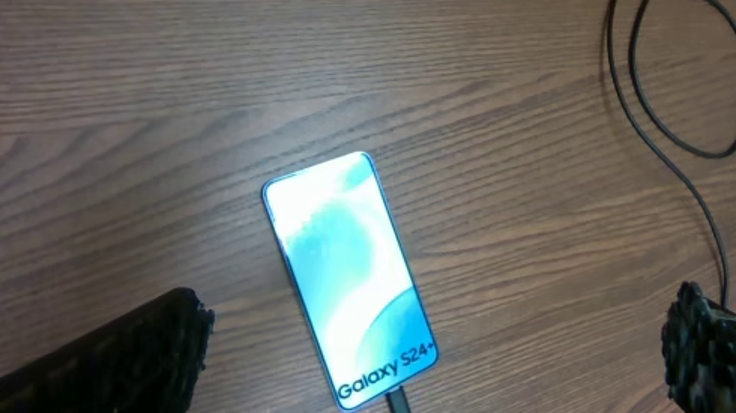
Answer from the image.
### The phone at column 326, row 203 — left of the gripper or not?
yes

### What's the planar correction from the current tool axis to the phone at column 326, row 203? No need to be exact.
You'd move 3 inches to the left and 4 inches down.

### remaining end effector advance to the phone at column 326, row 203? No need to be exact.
It's 8 inches.

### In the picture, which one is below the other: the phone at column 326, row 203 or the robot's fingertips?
In the picture, the robot's fingertips are below the phone at column 326, row 203.

